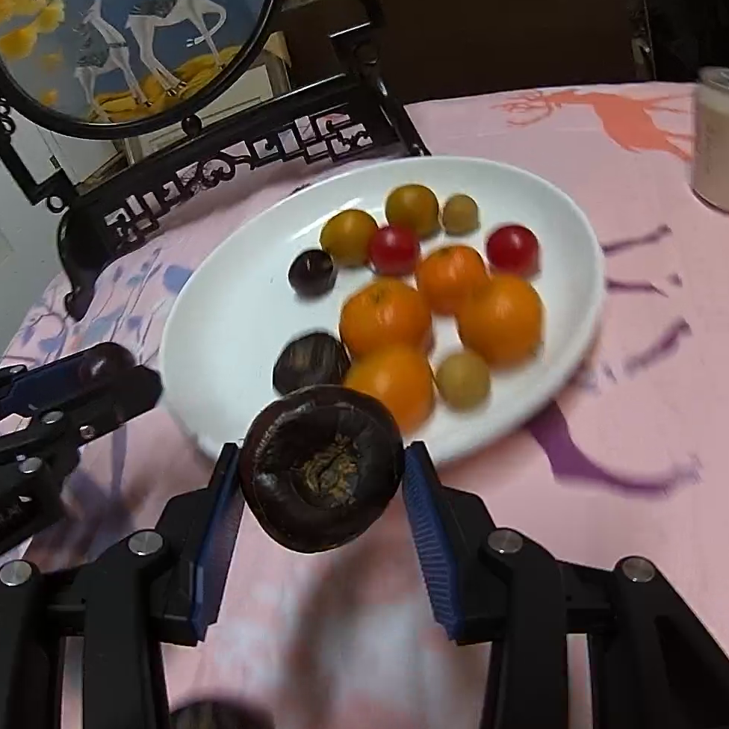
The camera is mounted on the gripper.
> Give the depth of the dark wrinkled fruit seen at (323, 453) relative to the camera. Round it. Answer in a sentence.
The dark wrinkled fruit seen at (323, 453) sits 11 cm from the camera.
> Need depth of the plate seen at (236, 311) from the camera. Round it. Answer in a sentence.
The depth at the plate seen at (236, 311) is 31 cm.
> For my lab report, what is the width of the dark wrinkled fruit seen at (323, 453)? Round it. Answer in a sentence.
To fit around the dark wrinkled fruit seen at (323, 453), the fingers should spread 4 cm.
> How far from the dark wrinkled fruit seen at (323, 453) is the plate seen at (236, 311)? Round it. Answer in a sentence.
The distance from the plate seen at (236, 311) to the dark wrinkled fruit seen at (323, 453) is 21 cm.
